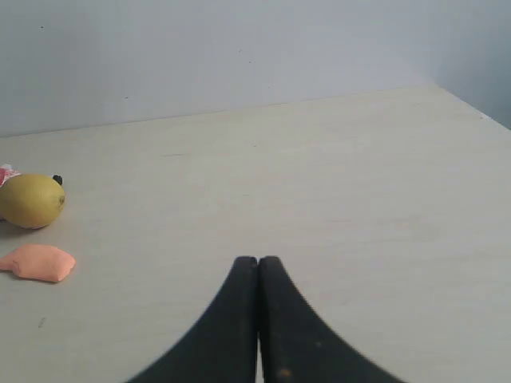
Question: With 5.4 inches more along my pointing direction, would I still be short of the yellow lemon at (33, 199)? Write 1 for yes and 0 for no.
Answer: 1

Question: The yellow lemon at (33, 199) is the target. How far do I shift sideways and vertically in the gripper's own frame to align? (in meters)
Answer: 0.227 left, 0.092 down

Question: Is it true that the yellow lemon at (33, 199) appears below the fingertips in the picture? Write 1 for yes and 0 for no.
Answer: 0

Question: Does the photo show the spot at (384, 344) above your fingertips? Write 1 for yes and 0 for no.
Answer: 0

